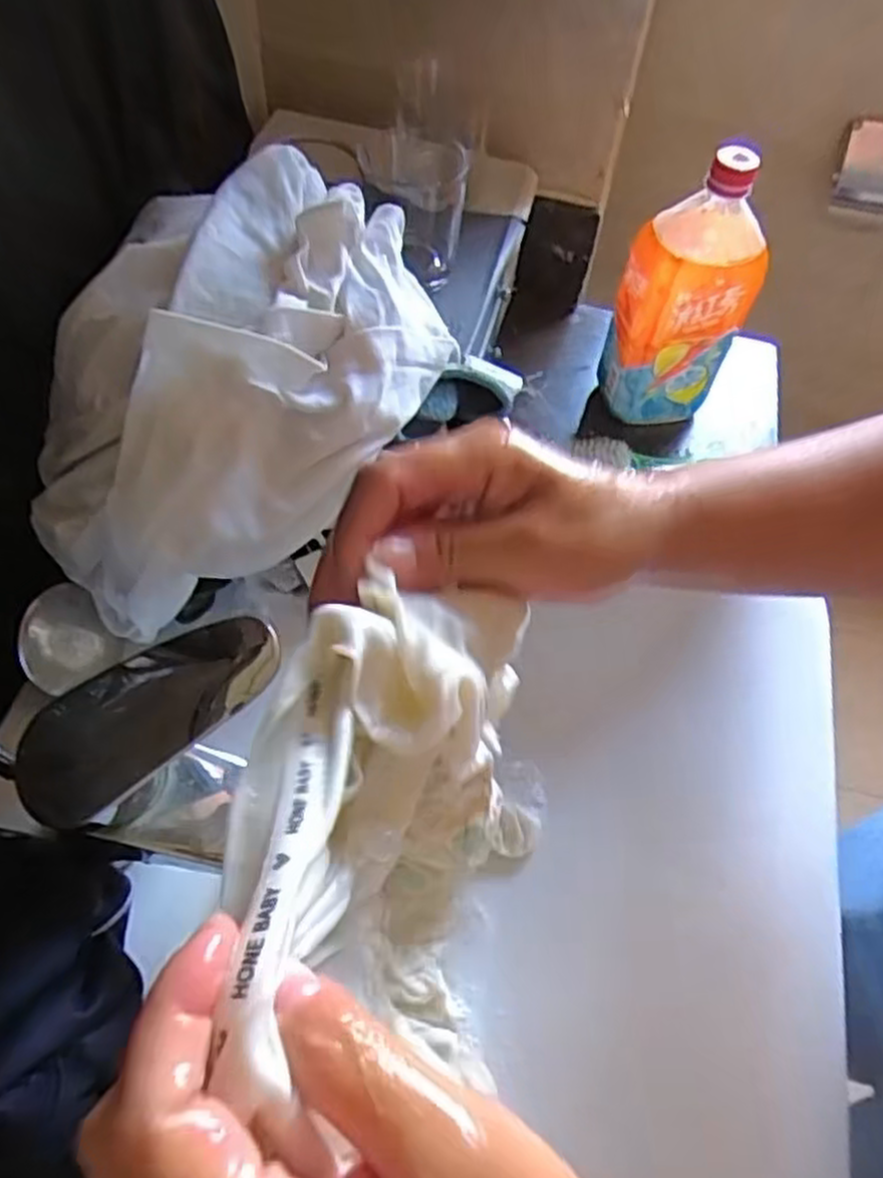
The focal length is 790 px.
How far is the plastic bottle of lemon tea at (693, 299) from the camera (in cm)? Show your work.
Edges: (755, 147), (619, 421)
Physical span ≈ 24.3 cm
Span in pixels = √((755 - 619)² + (421 - 147)²) = 306 px
Depth = focal length × physical span / span in pixels = 790 × 24.3 / 306 = 62.7 cm
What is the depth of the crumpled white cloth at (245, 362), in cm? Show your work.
Edges: (399, 208), (94, 604)
Physical span ≈ 25.2 cm
Span in pixels = √((399 - 94)² + (604 - 208)²) = 500 px
Depth = focal length × physical span / span in pixels = 790 × 25.2 / 500 = 39.8 cm
